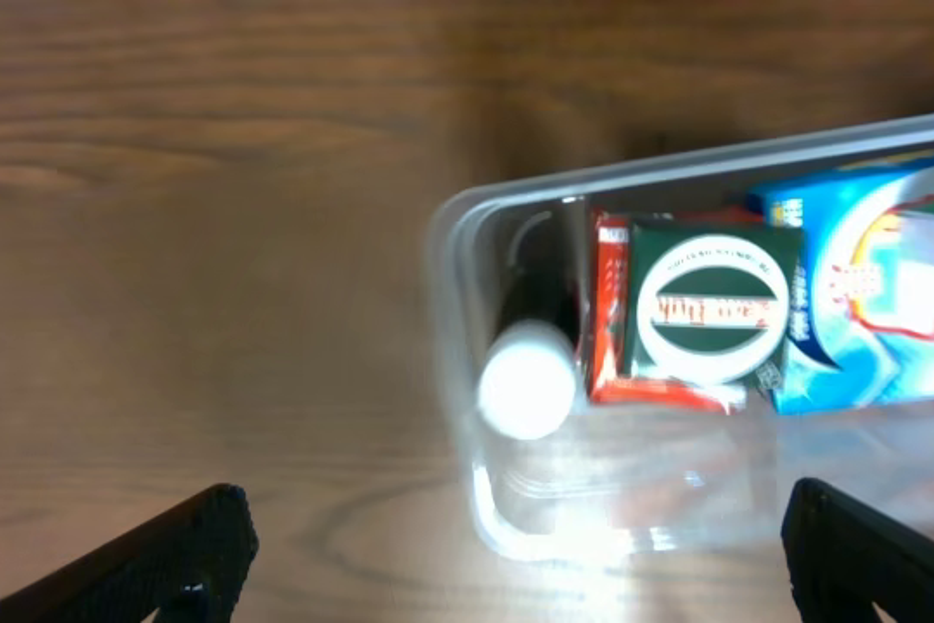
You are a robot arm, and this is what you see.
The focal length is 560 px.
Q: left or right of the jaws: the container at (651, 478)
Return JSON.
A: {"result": "right"}
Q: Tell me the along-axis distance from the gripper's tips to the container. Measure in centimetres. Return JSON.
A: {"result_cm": 15.9}
